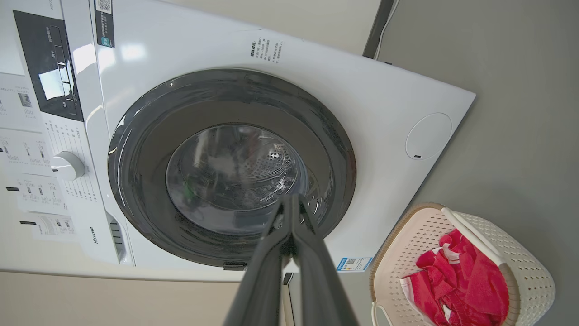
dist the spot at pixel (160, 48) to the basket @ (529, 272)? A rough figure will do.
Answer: 621mm
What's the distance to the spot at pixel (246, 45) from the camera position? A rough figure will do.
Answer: 363mm
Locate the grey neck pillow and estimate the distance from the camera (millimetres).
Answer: not found
